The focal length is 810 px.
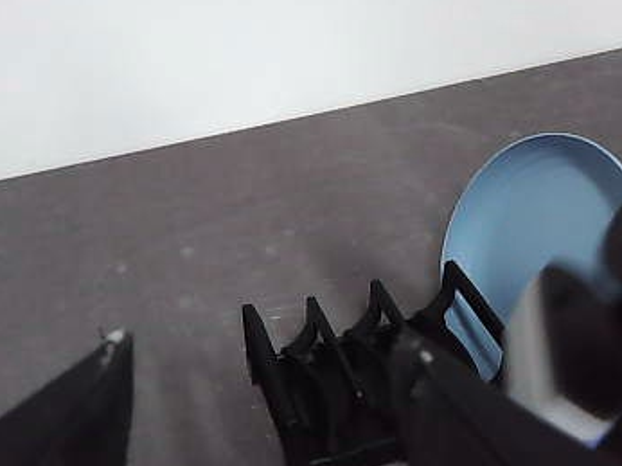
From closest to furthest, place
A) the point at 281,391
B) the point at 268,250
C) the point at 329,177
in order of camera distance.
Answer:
the point at 281,391, the point at 268,250, the point at 329,177

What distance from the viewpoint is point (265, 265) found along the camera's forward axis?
76.9 cm

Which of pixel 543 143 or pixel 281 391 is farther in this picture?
pixel 543 143

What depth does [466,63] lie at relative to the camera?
1007 mm

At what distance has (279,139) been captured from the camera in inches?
36.93

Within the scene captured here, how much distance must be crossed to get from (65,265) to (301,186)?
255 mm

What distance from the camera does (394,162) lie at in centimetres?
88.9

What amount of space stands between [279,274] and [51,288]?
0.699 feet

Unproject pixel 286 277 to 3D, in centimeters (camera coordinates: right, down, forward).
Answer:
(-2.3, 4.1, 75.5)

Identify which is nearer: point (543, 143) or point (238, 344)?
point (543, 143)

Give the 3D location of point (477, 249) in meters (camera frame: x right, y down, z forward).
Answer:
(0.136, 0.013, 0.681)

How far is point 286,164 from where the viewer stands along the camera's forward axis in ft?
2.945

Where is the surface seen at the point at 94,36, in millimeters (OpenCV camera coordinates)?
(-227, -205, 836)

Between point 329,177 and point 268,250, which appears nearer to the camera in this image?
point 268,250

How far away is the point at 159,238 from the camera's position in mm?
804

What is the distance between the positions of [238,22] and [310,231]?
25.2 centimetres

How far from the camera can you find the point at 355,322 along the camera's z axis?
710mm

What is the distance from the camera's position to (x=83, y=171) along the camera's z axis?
900 millimetres

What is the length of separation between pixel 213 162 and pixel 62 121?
172 mm

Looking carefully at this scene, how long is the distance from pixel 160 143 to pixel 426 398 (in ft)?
2.811

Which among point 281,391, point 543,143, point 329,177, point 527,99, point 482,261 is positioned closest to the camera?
point 281,391

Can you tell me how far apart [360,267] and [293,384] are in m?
0.169

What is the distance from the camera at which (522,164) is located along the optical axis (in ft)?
2.124
